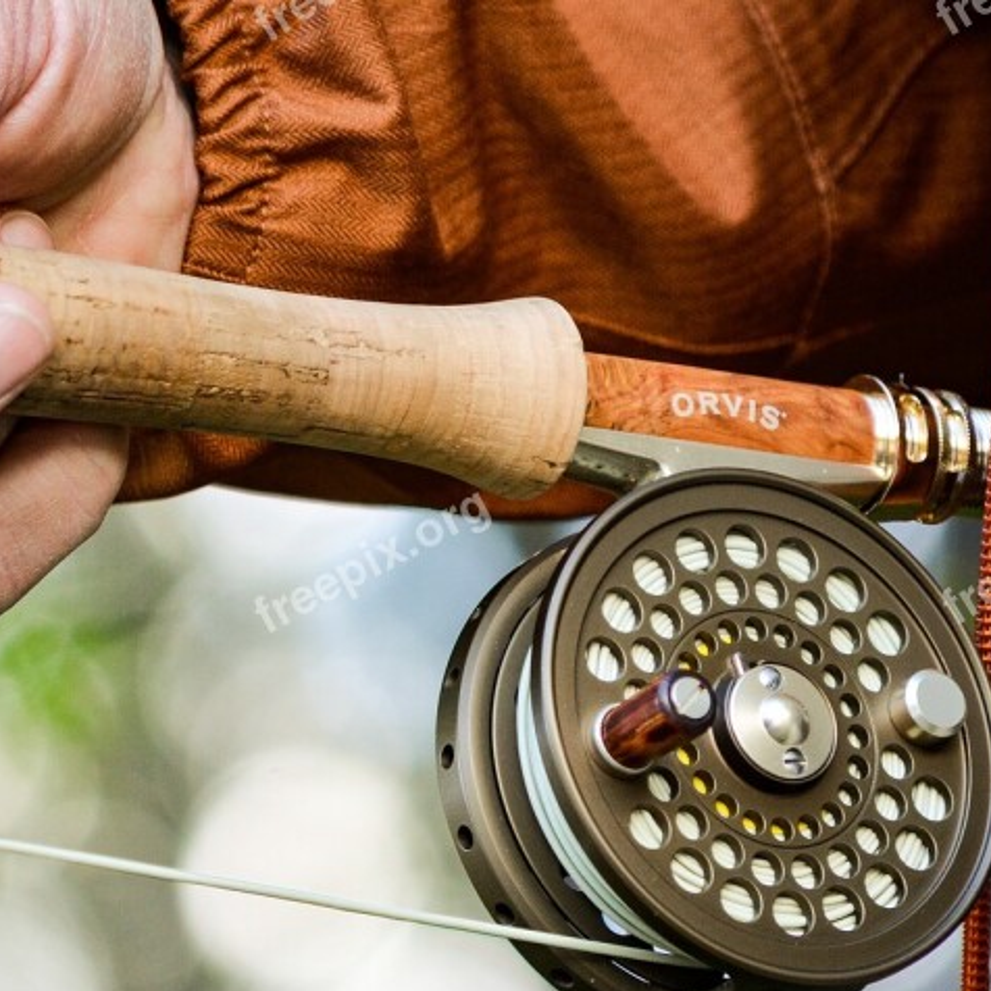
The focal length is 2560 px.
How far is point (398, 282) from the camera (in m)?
0.47
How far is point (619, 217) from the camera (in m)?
0.48
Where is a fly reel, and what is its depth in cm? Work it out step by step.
Location: (721, 756)
Opposite edges: (538, 556), (912, 960)
Span in the image = √((912 - 538)² + (960 - 556)²) = 551 px
Real span ≈ 8.2 cm
Distance from the camera = focal length · real span / span in the image = 2560 · 8.2 / 551 = 38.1 cm
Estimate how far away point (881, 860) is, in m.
0.38
